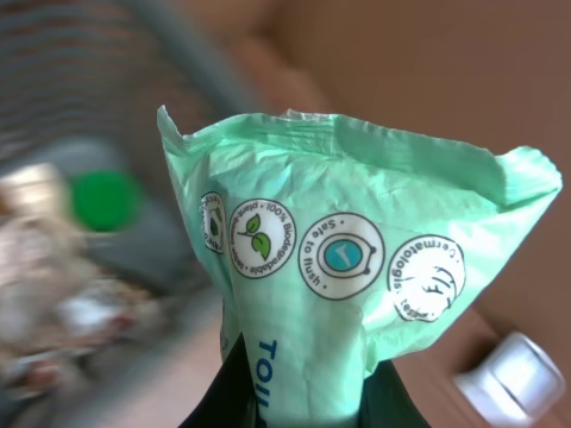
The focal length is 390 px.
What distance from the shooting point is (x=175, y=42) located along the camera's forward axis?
306mm

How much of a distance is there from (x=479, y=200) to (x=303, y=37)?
704 millimetres

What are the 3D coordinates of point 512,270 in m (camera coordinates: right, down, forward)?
(0.372, 0.093, 0.628)

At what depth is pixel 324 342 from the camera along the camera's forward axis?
6.7 cm

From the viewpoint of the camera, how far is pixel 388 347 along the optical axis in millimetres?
70

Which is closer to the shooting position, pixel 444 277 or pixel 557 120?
pixel 444 277

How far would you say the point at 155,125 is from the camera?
403 mm

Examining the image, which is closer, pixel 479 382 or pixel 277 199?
pixel 277 199

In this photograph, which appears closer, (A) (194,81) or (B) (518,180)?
(B) (518,180)

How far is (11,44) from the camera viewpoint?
0.304 meters

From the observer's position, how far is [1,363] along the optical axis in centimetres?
38.0

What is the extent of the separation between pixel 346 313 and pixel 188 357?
1.541 ft

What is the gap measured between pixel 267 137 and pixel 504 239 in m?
0.051

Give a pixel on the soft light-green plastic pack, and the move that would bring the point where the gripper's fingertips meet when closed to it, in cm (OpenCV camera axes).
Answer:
[358,321], offset (1.3, -1.5, -2.8)

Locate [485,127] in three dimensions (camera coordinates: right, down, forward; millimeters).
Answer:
(284, -122, 542)

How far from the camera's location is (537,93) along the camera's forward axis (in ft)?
1.554

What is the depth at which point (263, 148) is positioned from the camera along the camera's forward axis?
8.3 cm

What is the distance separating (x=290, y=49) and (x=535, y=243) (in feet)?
1.753
